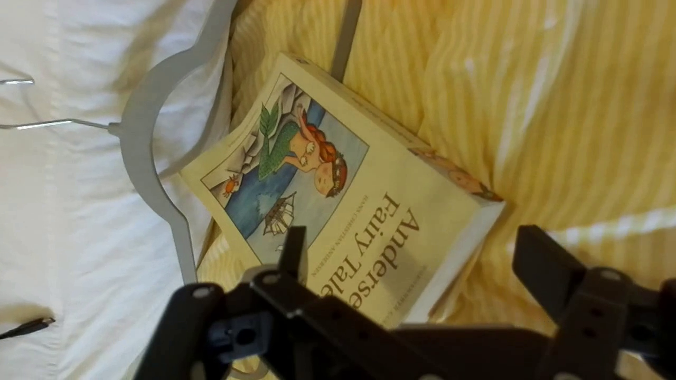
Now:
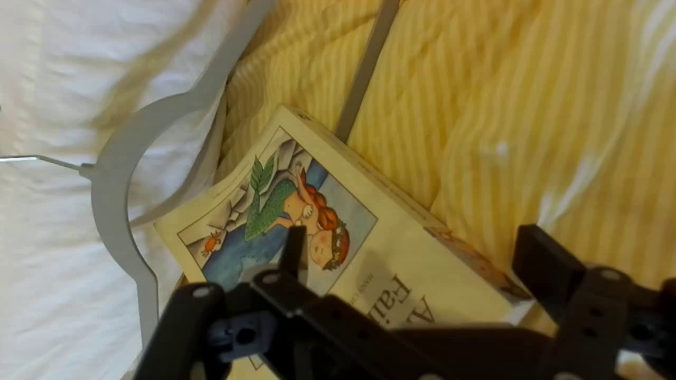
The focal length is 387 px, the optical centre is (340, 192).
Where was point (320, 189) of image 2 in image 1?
[319, 126]
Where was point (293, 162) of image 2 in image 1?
[295, 104]
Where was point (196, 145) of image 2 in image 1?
[208, 100]
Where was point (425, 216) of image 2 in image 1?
[412, 140]
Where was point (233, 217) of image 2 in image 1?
[247, 161]
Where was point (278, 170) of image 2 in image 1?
[282, 114]
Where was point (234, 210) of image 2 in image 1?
[247, 155]
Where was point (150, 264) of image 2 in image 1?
[181, 210]
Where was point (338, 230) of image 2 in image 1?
[337, 161]
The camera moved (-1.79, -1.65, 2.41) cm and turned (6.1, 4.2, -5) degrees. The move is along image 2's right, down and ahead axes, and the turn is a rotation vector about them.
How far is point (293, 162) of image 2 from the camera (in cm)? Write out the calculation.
In image 1: (295, 104)
Lens distortion: small
Without the rotation = (295, 104) rotated by (-6.1, -4.2, 5) degrees = (273, 141)
Shift in y = 141 - 162 = -21 px
Pixels from centre = 141 - 192 = -51 px
Depth = (focal length · move down - pixels from centre · move ahead) / shift = (387 · (-1.65) - (-51) · 2.41) / (-21) = (-638.55 - (-122.91)) / (-21) = -515.64 / (-21) = 24.6 cm
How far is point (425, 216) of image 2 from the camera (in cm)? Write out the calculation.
In image 1: (412, 140)
Lens distortion: small
Without the rotation = (412, 140) rotated by (-6.1, -4.2, 5) degrees = (385, 187)
Shift in x = 385 - 425 = -40 px
Pixels from centre = 385 - 340 = 45 px
Depth = (focal length · move right - pixels from centre · move ahead) / shift = (387 · (-1.79) - 45 · 2.41) / (-40) = (-692.73 - 108.45) / (-40) = -801.18 / (-40) = 20.0 cm
